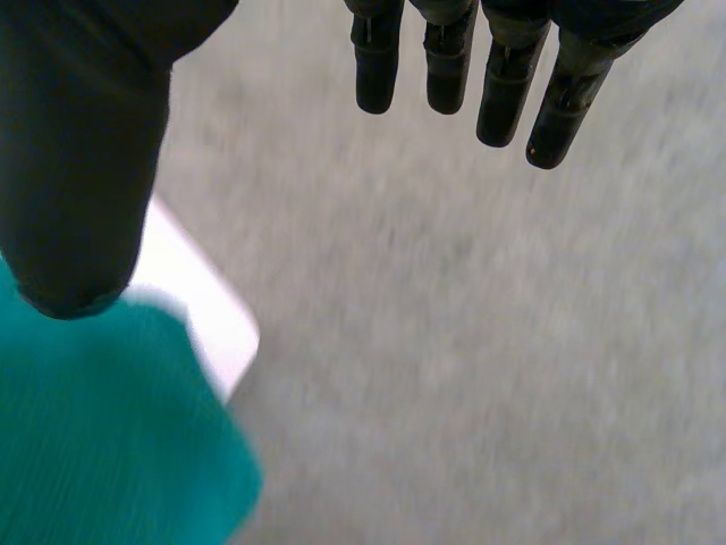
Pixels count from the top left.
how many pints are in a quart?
two pints
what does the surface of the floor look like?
it's a mottled grey with blurry lighter and darker speckles.
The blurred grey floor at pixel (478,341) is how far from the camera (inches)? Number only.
22.9
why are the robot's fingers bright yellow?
they aren't, they're black.
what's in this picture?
a black robotic hand reaches in from the top over a blurry grey floor, with something teal and a white flat thing at the left.
